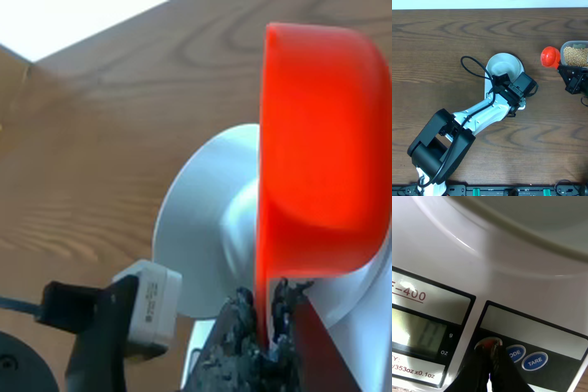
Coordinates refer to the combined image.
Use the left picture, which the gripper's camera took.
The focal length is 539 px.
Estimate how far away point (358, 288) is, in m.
0.29
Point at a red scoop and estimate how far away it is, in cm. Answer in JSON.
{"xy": [326, 152], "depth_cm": 9.1}
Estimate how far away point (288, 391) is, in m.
0.07
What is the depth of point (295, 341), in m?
0.08
